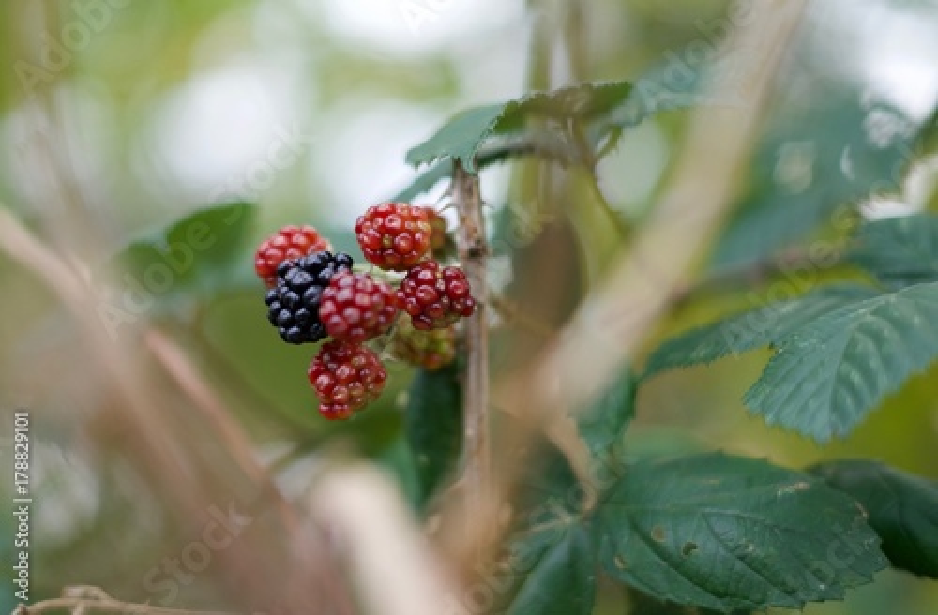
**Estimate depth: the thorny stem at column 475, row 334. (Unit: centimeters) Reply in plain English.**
The thorny stem at column 475, row 334 has a depth from the camera of 33.2cm.

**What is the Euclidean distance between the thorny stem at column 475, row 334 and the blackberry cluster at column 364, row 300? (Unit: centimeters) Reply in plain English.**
The estimated distance from the blackberry cluster at column 364, row 300 to the thorny stem at column 475, row 334 is 3.4cm.

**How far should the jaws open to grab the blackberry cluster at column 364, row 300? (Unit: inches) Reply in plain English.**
The width of the blackberry cluster at column 364, row 300 is 1.5in.

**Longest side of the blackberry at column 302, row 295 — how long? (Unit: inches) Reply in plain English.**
The longest visible dimension of the blackberry at column 302, row 295 is 0.7in.

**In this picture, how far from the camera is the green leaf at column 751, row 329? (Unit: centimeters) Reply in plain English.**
The green leaf at column 751, row 329 lies at roughly 33.3cm from the camera.

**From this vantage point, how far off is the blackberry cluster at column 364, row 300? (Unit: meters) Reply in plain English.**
From the lens, the blackberry cluster at column 364, row 300 is about 0.307m away.

